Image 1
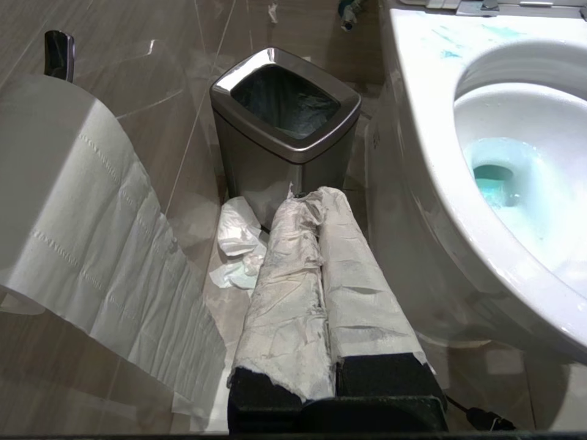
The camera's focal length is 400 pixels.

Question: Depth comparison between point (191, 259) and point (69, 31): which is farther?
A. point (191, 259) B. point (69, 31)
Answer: A.

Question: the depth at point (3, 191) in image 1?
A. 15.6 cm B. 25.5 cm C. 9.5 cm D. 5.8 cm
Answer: A.

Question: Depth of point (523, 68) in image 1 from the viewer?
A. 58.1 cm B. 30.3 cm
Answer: A.

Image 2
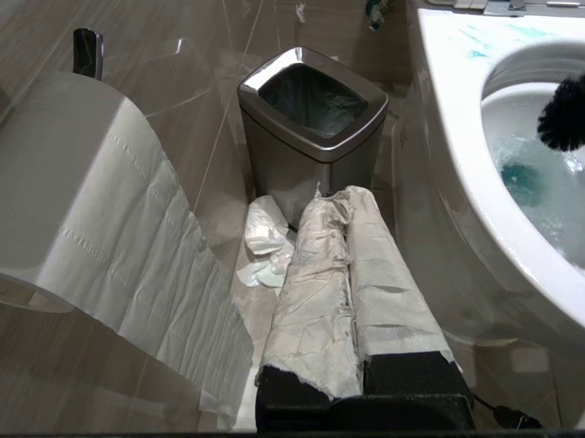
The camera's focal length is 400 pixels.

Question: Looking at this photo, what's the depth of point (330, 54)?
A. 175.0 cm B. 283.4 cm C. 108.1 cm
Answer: C.

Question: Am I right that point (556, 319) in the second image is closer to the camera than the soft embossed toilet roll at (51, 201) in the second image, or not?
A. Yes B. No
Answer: B.

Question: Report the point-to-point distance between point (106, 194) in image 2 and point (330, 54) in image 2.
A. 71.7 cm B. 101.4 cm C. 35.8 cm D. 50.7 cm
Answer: B.

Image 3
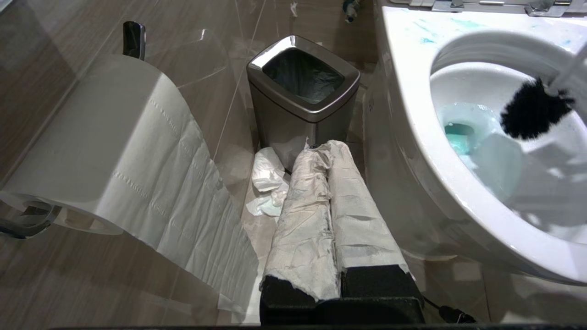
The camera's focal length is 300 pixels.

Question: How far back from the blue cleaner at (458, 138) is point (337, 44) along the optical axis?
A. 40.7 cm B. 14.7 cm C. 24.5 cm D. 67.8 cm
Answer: A.

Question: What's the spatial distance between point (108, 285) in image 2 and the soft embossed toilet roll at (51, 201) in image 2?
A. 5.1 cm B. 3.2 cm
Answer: A.

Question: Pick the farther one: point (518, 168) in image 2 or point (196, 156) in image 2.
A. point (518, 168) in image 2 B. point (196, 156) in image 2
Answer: A.

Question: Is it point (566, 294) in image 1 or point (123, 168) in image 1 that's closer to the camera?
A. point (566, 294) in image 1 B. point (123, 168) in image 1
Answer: B.

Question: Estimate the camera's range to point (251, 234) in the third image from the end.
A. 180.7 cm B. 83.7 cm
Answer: B.

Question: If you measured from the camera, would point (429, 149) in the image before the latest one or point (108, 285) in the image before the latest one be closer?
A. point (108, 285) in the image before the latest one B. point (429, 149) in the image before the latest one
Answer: A.

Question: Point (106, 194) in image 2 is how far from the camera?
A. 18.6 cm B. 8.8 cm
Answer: A.

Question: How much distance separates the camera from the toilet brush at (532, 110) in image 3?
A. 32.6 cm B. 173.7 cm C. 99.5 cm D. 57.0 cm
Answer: D.

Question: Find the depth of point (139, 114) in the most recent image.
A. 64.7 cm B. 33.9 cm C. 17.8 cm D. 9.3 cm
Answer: C.

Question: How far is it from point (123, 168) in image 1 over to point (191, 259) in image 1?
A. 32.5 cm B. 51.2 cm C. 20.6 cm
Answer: B.

